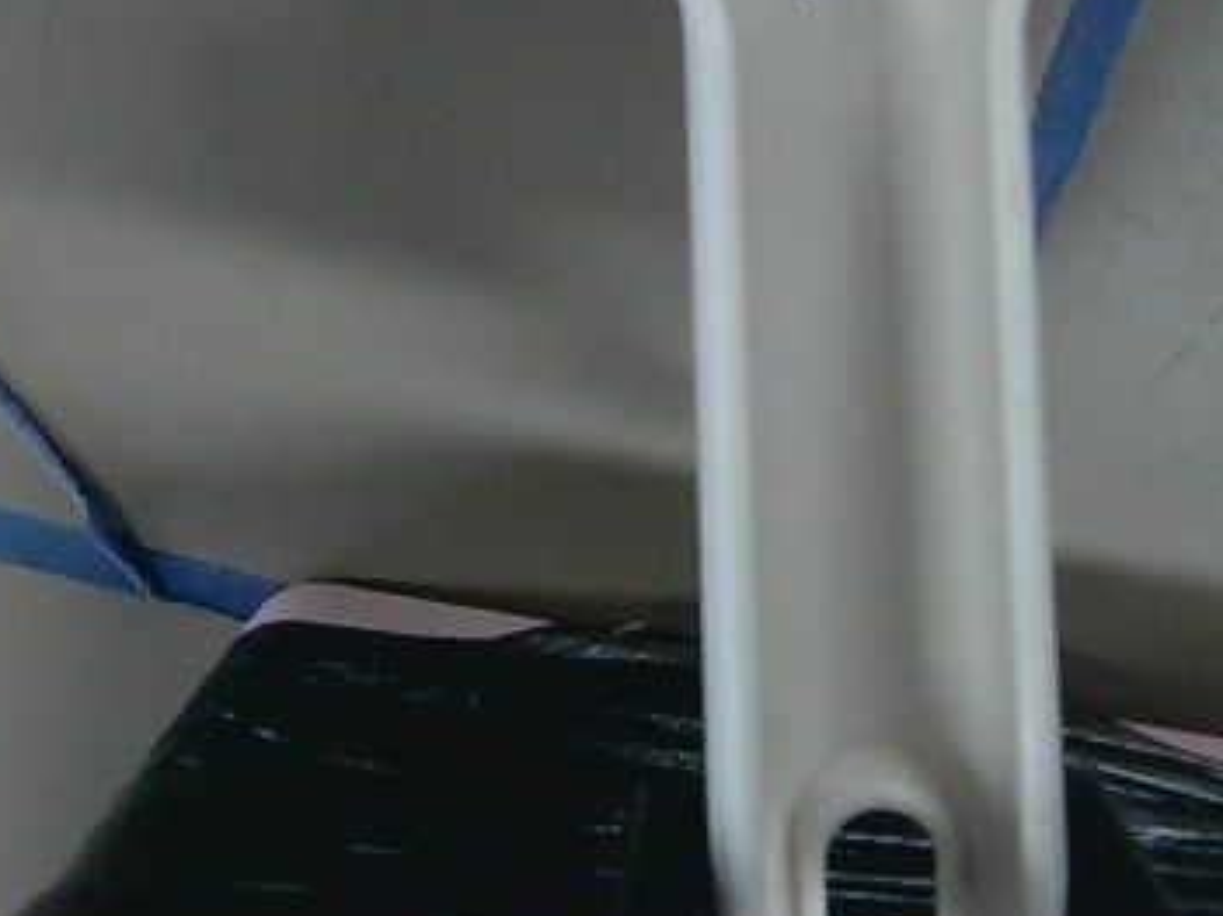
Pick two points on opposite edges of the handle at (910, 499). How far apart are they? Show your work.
Real size ≈ 3.0 cm
Endpoints: (705, 510), (1039, 493)
Size in the image = √((1039 − 705)² + (510 − 493)²) = 334 px
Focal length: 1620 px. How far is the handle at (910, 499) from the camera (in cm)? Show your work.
Distance from the camera = focal length × real size / size in the image = 1620 × 3.0 / 334 = 14.6 cm
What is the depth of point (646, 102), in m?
0.249
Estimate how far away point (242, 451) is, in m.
0.266
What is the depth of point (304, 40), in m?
0.245
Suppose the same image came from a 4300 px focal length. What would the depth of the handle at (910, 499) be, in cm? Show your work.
Distance from the camera = focal length × real size / size in the image = 4300 × 3.0 / 334 = 38.6 cm
